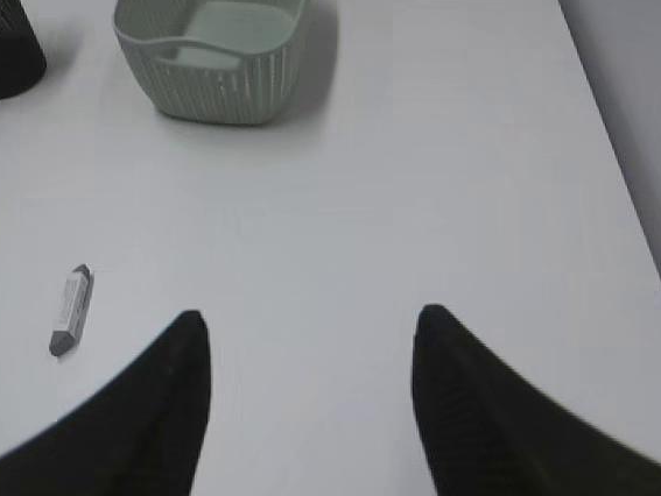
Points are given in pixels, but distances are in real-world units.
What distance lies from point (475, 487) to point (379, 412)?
29.6 cm

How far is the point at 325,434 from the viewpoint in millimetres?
366

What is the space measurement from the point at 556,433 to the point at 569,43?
0.593m

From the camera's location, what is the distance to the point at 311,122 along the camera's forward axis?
1.668ft

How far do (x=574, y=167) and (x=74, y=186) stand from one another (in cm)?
41.7

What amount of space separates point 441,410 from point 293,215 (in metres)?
0.359

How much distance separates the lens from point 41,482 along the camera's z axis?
6.3 centimetres

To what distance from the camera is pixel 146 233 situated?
1.443 ft

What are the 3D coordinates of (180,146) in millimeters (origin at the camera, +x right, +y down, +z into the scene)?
(-129, -88, 488)

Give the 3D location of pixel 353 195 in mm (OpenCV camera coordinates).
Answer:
(19, -44, 468)

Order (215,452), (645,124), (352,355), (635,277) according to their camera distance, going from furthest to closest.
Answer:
(645,124) > (635,277) > (352,355) > (215,452)

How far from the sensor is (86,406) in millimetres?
81

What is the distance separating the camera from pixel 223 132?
49.8 centimetres

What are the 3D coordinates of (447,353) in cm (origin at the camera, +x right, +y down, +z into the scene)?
(2.0, 1.8, 9.9)

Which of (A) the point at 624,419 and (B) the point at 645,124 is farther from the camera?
(B) the point at 645,124

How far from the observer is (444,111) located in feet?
1.716

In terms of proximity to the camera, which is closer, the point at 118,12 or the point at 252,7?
the point at 118,12

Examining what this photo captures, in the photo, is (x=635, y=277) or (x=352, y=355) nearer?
(x=352, y=355)

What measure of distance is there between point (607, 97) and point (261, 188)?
0.343 meters

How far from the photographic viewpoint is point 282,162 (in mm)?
483

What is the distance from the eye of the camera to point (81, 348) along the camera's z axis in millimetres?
389

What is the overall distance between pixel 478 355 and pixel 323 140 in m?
0.417

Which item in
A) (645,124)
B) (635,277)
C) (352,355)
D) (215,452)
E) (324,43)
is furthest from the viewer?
(324,43)
